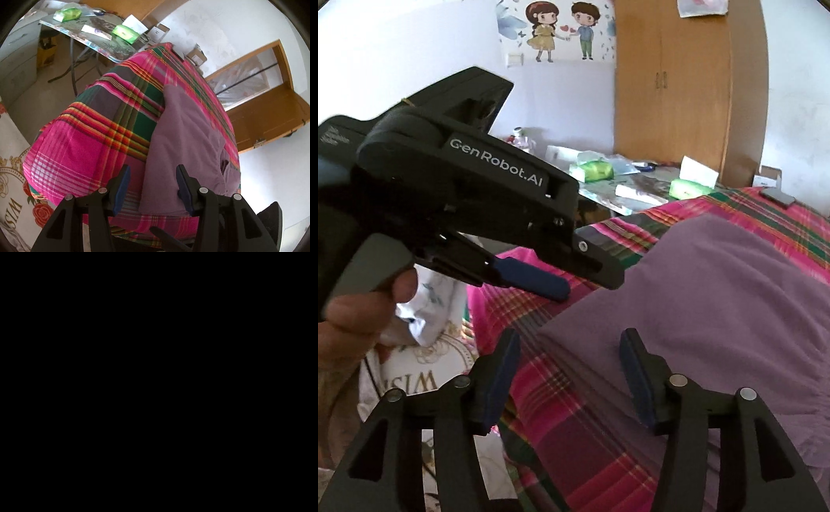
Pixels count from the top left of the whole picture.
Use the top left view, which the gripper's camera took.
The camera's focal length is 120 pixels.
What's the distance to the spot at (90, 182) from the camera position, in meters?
about 0.093 meters
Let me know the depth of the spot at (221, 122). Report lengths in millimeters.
about 496 millimeters
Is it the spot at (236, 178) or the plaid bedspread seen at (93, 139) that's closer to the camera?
the plaid bedspread seen at (93, 139)
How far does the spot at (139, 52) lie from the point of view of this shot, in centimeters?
about 24.2 centimeters
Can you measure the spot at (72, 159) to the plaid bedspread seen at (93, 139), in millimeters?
about 29 millimeters
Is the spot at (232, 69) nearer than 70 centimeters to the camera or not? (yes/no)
no
